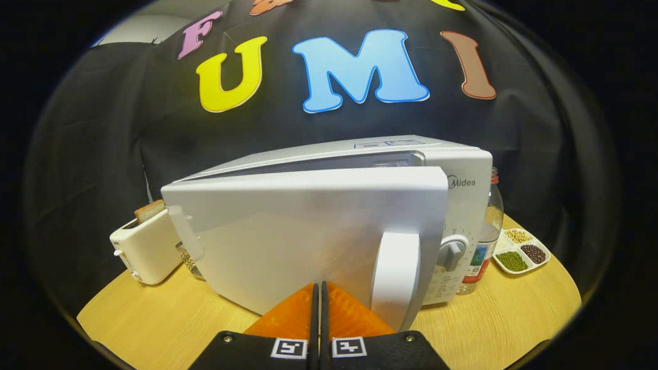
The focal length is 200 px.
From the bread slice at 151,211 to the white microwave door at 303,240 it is 481 mm.
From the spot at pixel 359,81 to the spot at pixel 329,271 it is 540 mm.
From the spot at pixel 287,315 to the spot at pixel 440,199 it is 110 mm.
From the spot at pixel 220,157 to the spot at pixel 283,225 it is 615 mm.
